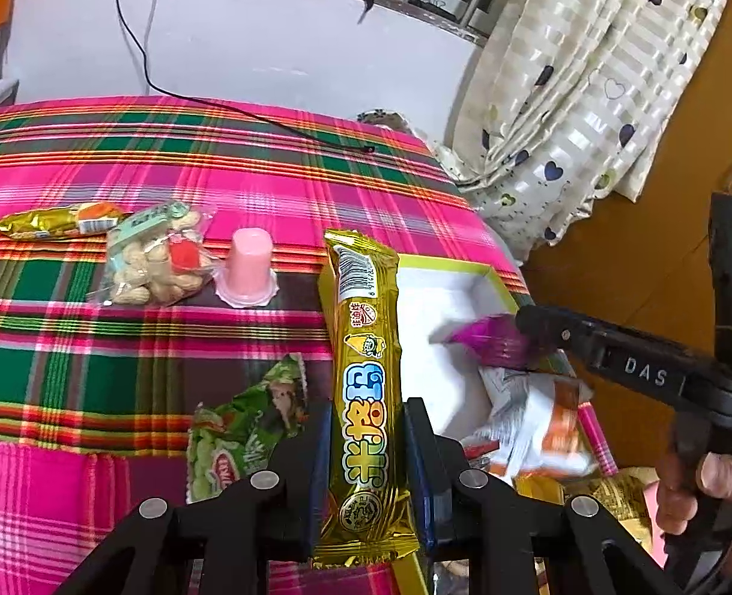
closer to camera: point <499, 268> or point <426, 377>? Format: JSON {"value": "point <426, 377>"}
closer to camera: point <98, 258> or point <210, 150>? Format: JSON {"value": "point <98, 258>"}
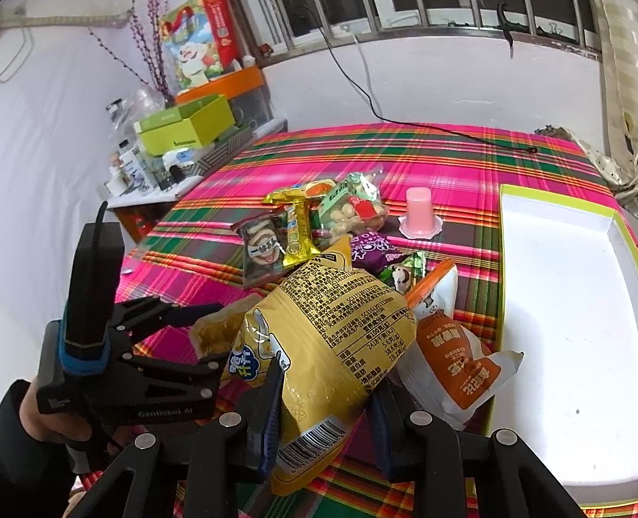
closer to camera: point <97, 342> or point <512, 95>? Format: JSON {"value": "point <97, 342>"}
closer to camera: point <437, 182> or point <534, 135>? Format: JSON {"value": "point <437, 182>"}
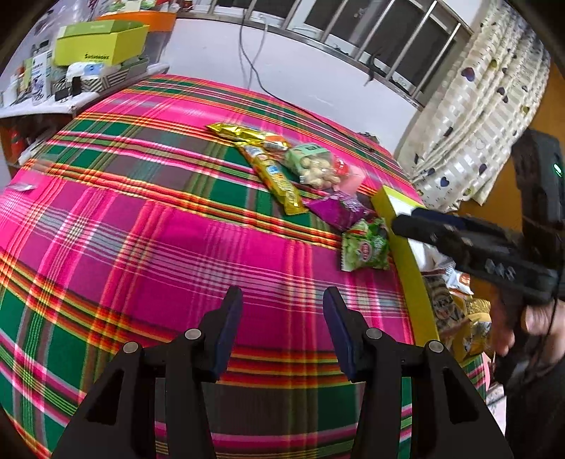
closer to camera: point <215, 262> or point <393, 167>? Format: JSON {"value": "point <215, 262>"}
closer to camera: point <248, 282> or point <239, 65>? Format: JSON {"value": "point <248, 282>"}
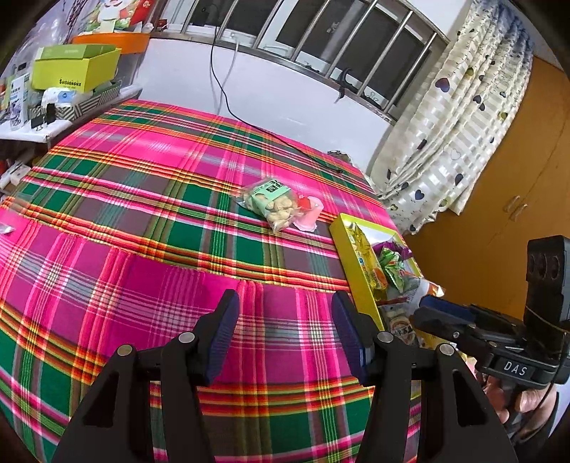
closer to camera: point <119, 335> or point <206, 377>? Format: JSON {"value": "point <206, 377>"}
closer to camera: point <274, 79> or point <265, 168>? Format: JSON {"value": "point <265, 168>"}
